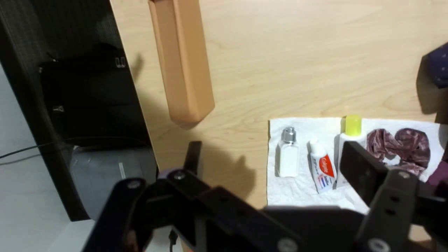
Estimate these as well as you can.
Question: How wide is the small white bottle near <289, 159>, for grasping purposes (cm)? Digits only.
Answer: 3.1

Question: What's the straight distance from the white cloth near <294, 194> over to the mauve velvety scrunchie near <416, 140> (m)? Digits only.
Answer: 0.201

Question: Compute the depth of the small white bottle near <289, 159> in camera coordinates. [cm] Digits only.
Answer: 41.8

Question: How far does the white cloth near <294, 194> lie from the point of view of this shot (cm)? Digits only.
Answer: 44.1

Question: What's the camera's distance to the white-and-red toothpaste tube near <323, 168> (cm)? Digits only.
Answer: 40.8

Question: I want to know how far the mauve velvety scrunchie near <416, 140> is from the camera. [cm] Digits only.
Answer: 38.6

